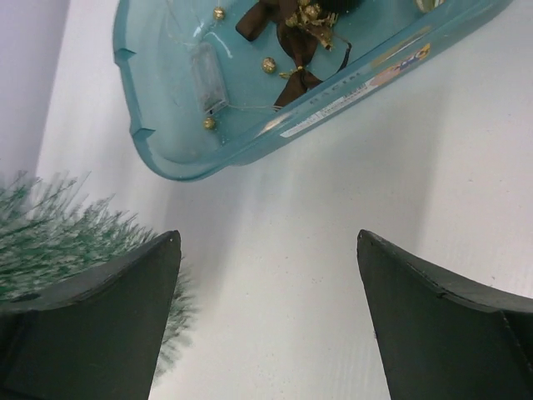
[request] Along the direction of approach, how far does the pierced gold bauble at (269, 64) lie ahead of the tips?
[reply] 227 mm
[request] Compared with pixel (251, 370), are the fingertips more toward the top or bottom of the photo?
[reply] top
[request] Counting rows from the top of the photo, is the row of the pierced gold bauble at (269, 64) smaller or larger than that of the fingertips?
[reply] smaller
